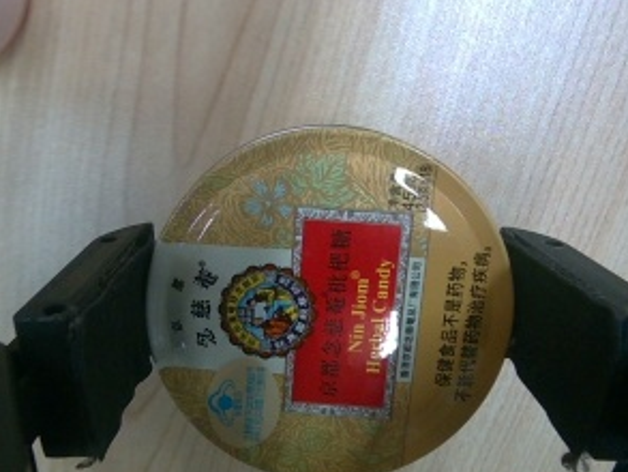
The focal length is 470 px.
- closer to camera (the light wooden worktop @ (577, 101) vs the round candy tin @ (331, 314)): round candy tin
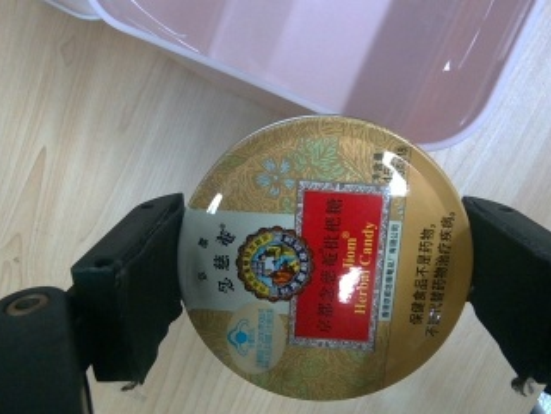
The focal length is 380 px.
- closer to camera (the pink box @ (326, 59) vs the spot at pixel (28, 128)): pink box @ (326, 59)
